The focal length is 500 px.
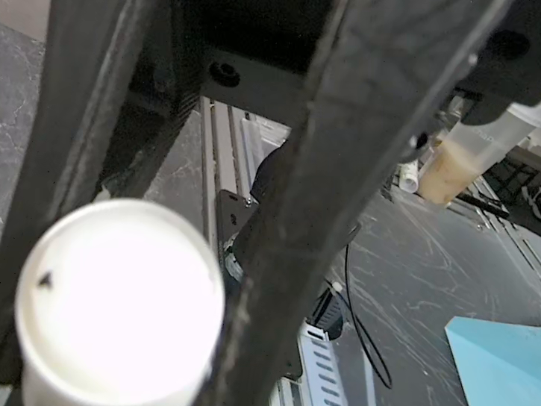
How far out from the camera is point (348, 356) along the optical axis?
53.6cm

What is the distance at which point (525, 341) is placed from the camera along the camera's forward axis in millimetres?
716

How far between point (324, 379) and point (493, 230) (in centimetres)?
53.7

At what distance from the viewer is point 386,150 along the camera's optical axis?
63 mm

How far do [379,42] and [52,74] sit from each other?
0.04 m

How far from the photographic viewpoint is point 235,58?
4.35 inches

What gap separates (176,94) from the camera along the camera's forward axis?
0.337 ft

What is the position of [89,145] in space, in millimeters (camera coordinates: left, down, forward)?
(24, -7, 64)

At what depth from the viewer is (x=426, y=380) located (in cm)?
57.8

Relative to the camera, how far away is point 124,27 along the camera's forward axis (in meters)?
0.06

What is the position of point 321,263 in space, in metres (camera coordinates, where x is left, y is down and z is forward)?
(-0.005, 0.006, 0.062)

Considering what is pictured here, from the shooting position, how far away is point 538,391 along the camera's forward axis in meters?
0.67

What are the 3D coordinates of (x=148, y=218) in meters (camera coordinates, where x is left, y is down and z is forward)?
(0.015, 0.002, 0.061)

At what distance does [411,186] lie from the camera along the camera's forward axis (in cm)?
88.1

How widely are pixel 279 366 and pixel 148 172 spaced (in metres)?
0.06
